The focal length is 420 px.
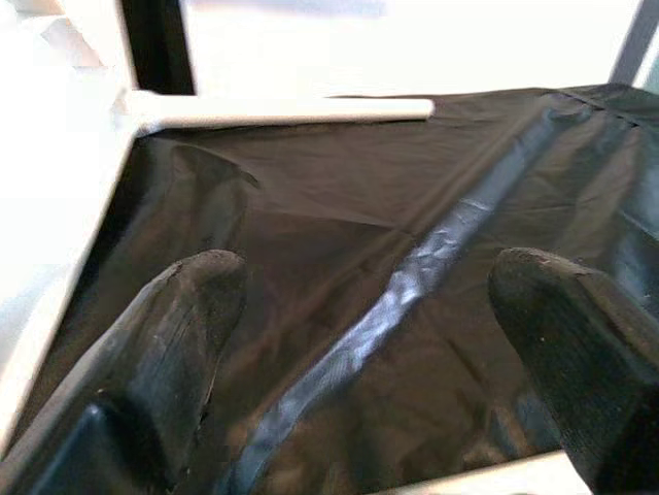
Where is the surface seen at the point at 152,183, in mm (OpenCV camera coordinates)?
(-165, -57, 383)

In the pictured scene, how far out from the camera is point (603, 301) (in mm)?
68

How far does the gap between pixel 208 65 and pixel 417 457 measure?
0.641m

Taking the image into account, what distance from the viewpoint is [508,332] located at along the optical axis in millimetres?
93

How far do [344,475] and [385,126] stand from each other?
0.450 metres

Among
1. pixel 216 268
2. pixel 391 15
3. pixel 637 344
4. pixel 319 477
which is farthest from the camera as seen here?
pixel 391 15

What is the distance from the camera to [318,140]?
49.6cm

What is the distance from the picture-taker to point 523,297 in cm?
8.6

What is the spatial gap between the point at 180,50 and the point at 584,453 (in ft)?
2.330

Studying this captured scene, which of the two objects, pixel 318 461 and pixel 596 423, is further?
pixel 318 461

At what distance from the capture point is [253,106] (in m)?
0.499

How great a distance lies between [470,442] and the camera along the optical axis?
0.186 m

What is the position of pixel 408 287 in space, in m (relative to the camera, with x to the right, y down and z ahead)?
(0.050, 0.028, 0.281)

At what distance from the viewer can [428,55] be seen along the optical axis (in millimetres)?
719

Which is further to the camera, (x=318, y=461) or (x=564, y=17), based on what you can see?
(x=564, y=17)

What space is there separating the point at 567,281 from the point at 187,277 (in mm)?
68

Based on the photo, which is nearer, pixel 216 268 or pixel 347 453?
pixel 216 268

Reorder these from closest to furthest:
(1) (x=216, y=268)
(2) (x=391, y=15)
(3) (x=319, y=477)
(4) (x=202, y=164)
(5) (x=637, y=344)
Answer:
(5) (x=637, y=344), (1) (x=216, y=268), (3) (x=319, y=477), (4) (x=202, y=164), (2) (x=391, y=15)

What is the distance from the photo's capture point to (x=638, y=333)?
62 mm

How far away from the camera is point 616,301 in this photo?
67 millimetres

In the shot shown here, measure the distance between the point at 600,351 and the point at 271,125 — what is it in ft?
1.624

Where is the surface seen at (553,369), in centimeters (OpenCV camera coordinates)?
(4.0, 2.3, 7.7)

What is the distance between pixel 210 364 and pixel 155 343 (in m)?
0.020
